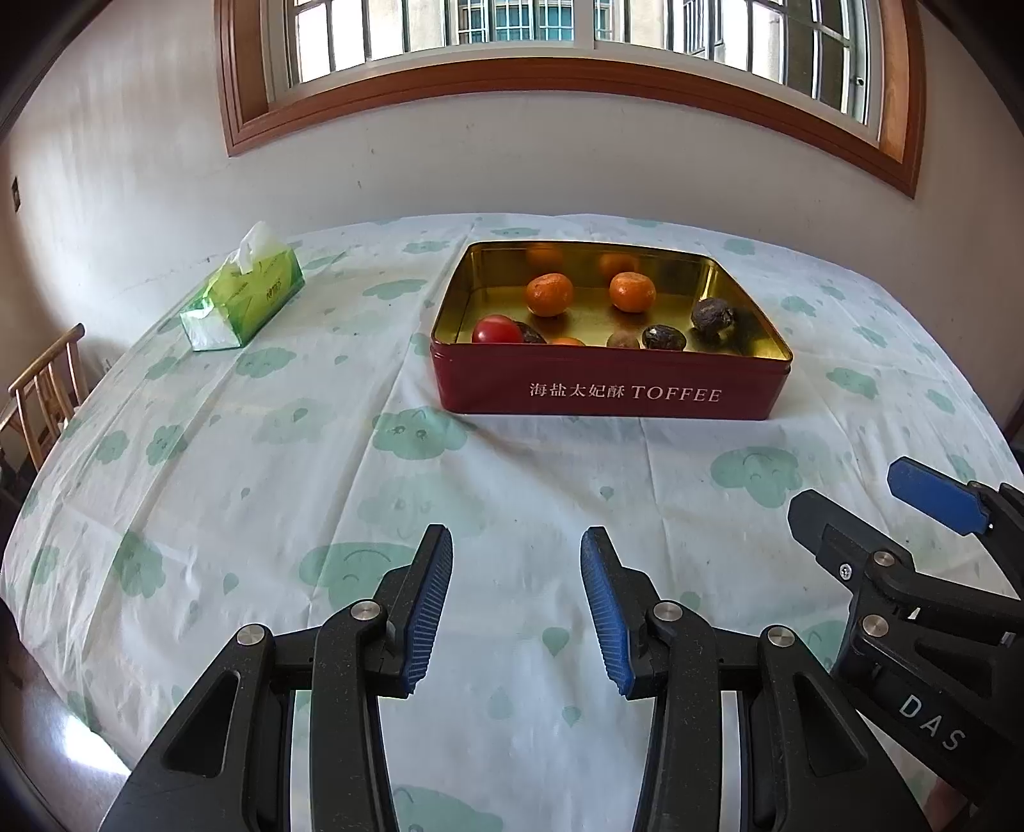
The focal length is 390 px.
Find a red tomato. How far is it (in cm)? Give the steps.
Location: (492, 328)
Opposite edges: (473, 329), (519, 328)
Apparent size = √((519 − 473)² + (329 − 328)²) = 46 px
Real size ≈ 2.8 cm
Distance = focal length × real size / apparent size = 390 × 2.8 / 46 = 23.7 cm
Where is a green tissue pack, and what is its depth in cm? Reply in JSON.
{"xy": [261, 276], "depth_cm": 33.7}
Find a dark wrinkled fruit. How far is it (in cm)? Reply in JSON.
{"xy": [659, 336], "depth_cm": 27.1}
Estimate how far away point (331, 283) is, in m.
0.41
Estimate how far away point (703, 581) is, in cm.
16.6
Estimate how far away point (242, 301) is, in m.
0.31
